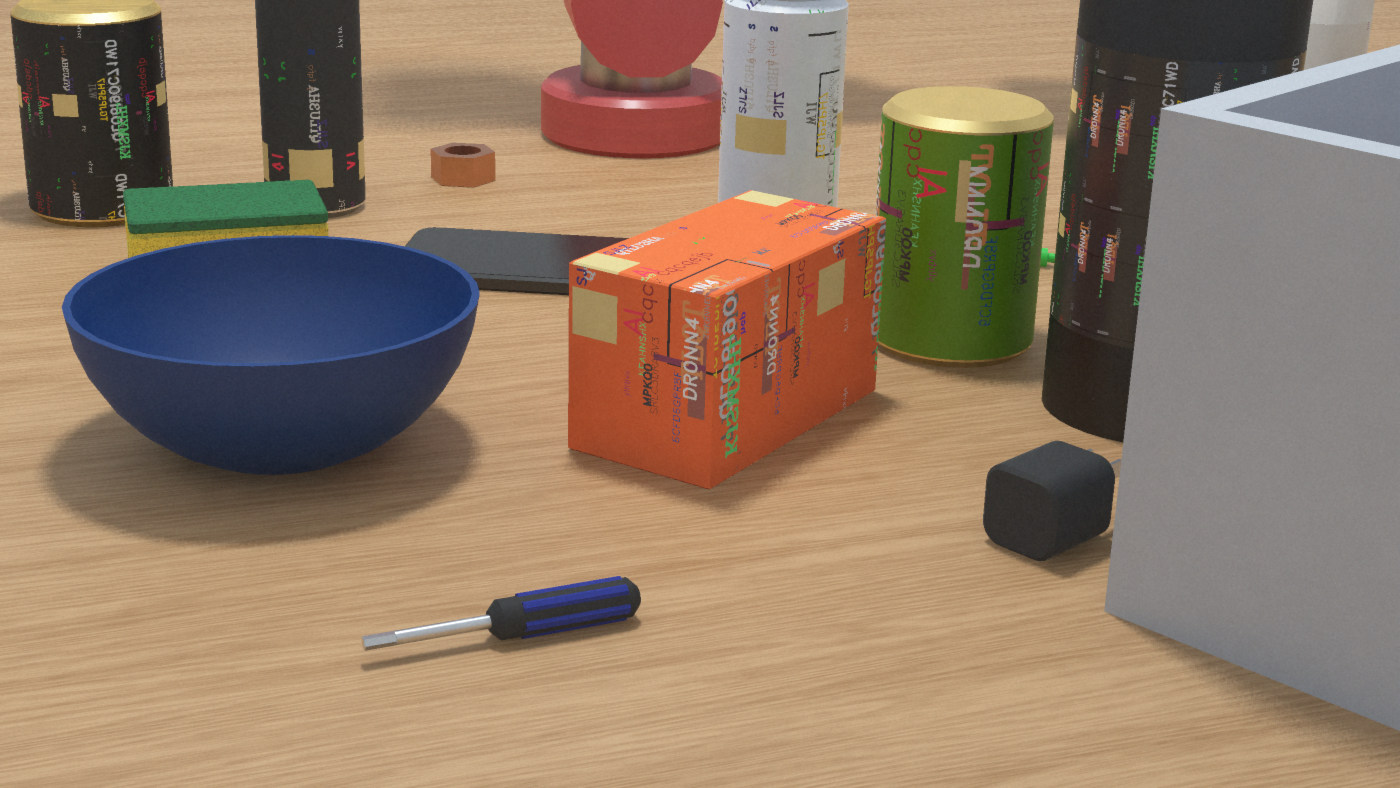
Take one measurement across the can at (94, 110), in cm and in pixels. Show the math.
Real span ≈ 7.2 cm
Edges: (20, 116), (167, 106)
Apparent span = √((167 − 20)² + (116 − 106)²) = 147 px
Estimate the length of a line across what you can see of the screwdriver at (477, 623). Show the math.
Real span ≈ 9.0 cm
Edges: (362, 644), (639, 594)
Apparent span = √((639 − 362)² + (644 − 594)²) = 281 px
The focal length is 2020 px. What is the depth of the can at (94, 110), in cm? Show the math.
Distance = focal length × real span ÷ apparent span = 2020 × 7.2 ÷ 147 = 98.9 cm
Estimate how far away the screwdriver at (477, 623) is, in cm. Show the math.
Distance = focal length × real span ÷ apparent span = 2020 × 9.0 ÷ 281 = 64.7 cm
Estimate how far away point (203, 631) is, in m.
0.641
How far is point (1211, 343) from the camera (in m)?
0.618
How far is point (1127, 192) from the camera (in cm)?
77.7
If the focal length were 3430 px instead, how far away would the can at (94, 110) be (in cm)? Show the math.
Distance = focal length × real span ÷ apparent span = 3430 × 7.2 ÷ 147 = 168.0 cm
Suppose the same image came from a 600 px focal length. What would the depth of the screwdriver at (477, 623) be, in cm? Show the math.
Distance = focal length × real span ÷ apparent span = 600 × 9.0 ÷ 281 = 19.2 cm
